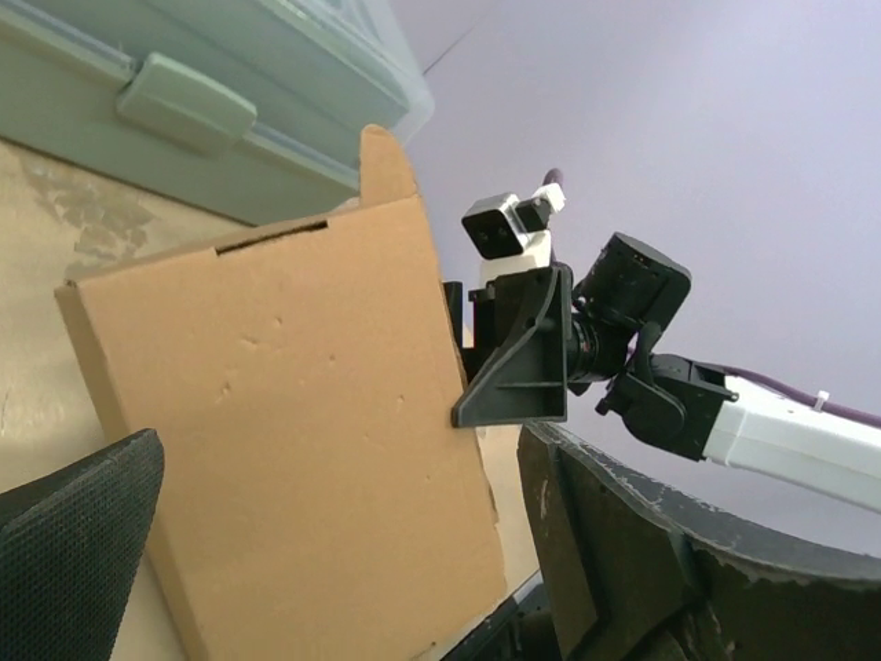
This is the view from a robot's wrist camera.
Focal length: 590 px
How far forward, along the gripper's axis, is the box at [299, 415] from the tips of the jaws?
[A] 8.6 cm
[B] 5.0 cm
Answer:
A
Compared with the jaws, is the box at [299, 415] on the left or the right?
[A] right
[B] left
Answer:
B
